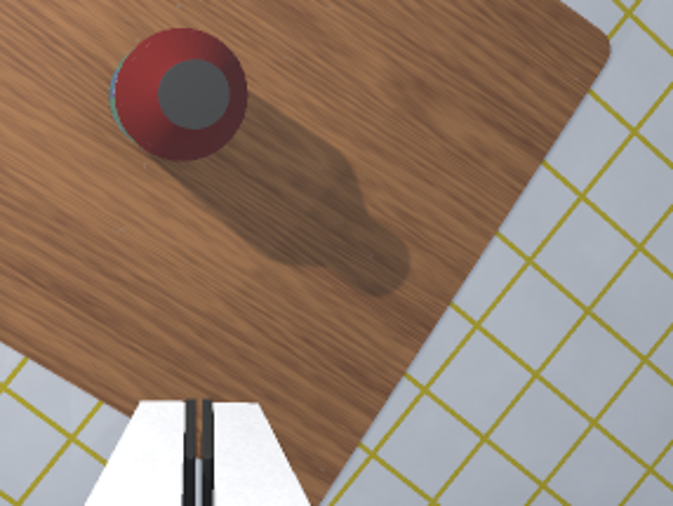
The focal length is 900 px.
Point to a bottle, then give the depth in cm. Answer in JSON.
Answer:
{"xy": [180, 95], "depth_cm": 37.5}

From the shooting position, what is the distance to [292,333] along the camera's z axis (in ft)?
1.884

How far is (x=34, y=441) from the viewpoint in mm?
542

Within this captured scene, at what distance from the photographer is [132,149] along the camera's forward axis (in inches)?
20.73

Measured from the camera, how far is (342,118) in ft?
1.838

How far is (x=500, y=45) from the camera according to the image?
58.1 centimetres

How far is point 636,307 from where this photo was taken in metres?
0.640

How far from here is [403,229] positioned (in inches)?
22.97

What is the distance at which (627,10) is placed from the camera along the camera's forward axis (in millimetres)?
604
